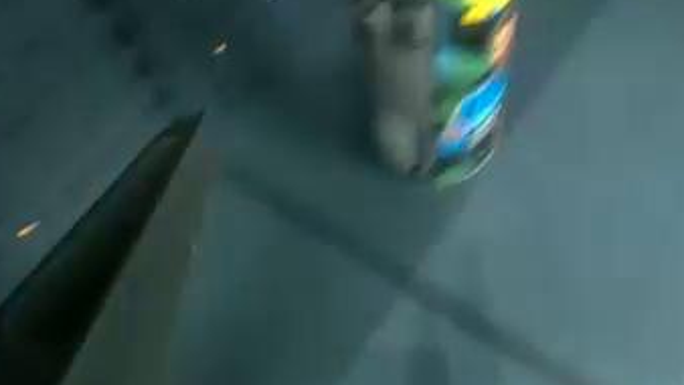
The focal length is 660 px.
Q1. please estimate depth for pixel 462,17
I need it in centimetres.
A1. 24.8 cm

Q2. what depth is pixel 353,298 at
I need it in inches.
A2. 12.8 in

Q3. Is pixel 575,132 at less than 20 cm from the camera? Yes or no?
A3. no

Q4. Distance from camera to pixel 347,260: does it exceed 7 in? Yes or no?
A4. yes

